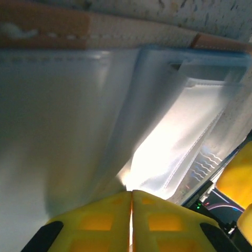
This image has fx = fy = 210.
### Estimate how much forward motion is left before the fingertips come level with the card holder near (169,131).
10 mm.

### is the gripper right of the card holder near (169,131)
No.

